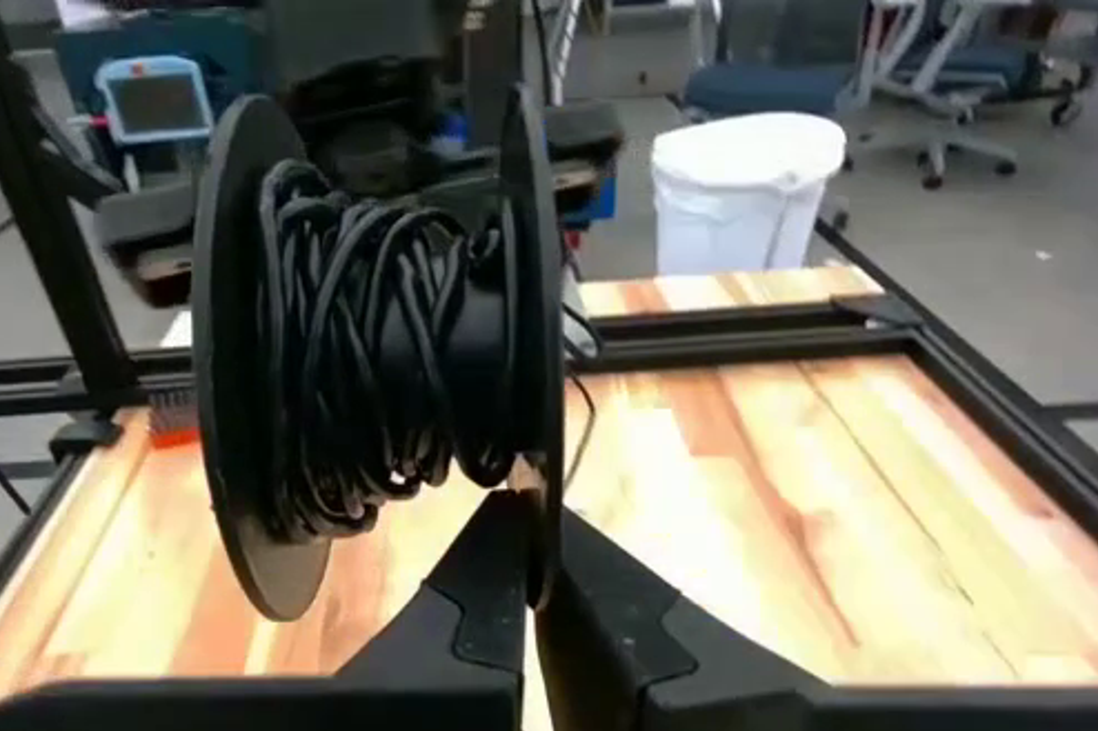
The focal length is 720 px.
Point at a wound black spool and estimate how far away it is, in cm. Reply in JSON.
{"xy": [376, 314], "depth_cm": 10.6}
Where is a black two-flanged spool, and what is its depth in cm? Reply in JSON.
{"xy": [276, 547], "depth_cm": 11.2}
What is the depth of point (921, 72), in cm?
285.5
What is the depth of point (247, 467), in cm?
10.3
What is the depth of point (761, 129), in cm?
170.5
